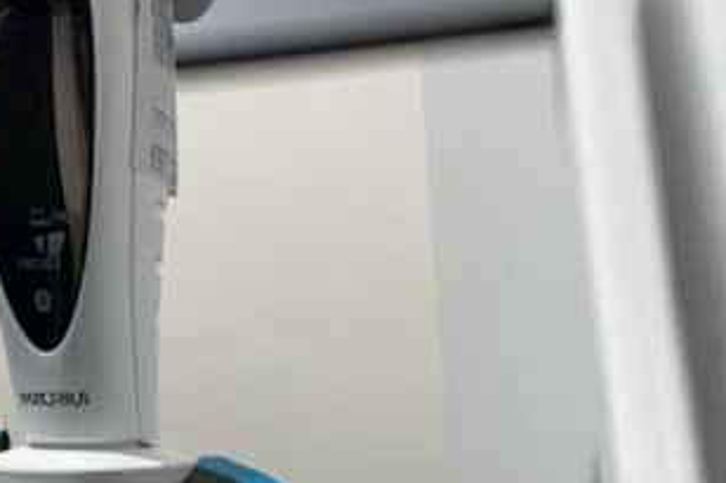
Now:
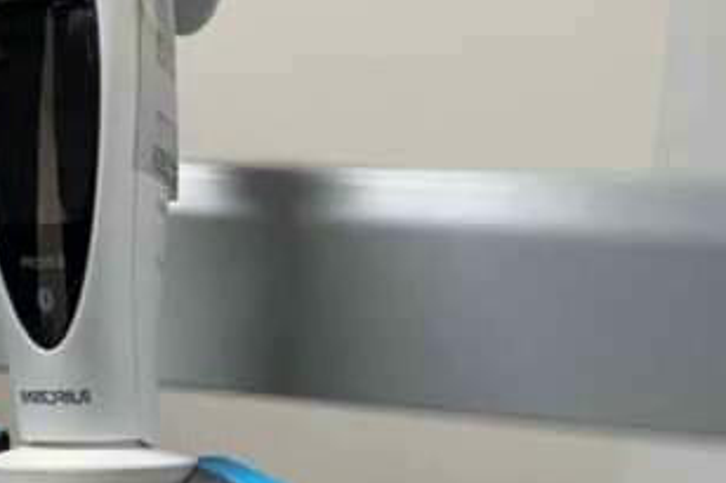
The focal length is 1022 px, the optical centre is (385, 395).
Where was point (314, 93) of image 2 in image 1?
hidden
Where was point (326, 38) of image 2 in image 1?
hidden
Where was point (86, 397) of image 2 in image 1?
moved
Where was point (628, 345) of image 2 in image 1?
out of view
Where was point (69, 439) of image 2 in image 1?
moved
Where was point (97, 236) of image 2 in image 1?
moved
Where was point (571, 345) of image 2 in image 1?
out of view
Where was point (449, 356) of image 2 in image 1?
out of view
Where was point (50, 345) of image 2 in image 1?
on the gripper
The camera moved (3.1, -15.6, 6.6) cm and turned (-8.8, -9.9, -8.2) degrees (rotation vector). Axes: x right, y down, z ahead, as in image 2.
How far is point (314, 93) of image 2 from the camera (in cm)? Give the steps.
Match in image 1: hidden, so can't triangulate
Estimated depth ≈ 86.4 cm
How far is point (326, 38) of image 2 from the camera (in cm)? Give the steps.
Match in image 1: hidden, so can't triangulate
Estimated depth ≈ 85.8 cm
